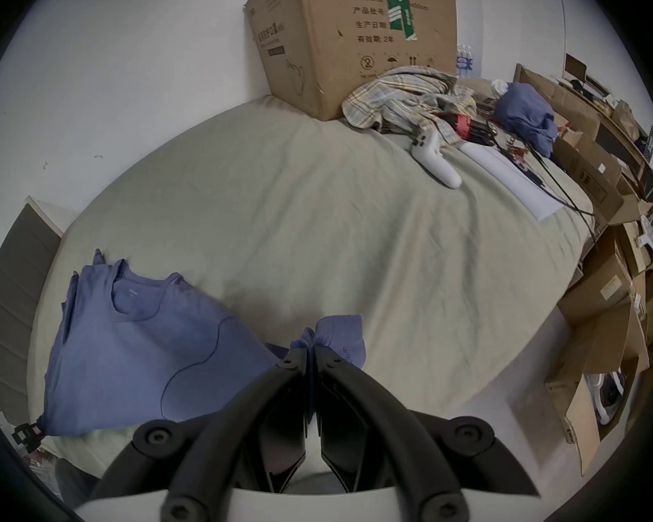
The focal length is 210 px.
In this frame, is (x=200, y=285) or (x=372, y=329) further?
(x=200, y=285)

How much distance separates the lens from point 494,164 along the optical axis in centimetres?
29.2

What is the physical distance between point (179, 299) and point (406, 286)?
0.277m

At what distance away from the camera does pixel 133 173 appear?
1.948 feet

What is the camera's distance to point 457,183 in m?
0.280

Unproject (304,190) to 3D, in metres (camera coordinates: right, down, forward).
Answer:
(-0.033, -0.109, 0.317)

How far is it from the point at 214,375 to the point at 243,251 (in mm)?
158

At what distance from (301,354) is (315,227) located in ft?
0.650

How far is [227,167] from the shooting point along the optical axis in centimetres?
40.3

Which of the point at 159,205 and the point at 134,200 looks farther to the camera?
the point at 134,200

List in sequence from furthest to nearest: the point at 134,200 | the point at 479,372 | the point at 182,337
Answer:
the point at 134,200 > the point at 182,337 > the point at 479,372

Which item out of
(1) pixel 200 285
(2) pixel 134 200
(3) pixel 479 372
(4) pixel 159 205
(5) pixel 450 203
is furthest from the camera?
(2) pixel 134 200

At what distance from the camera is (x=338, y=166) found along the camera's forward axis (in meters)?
0.343

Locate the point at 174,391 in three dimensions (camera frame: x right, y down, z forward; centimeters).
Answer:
(-16.6, 14.7, 17.0)

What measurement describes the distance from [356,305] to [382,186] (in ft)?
0.614

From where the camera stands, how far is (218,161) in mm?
433

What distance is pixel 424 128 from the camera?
33.4cm

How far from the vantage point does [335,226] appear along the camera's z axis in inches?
10.63

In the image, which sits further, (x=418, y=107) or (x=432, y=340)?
(x=418, y=107)

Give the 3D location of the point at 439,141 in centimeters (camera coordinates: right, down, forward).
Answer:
(20.1, -20.6, 30.5)

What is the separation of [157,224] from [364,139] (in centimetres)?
45.8

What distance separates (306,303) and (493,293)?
0.686 feet

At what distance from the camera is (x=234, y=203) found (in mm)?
328
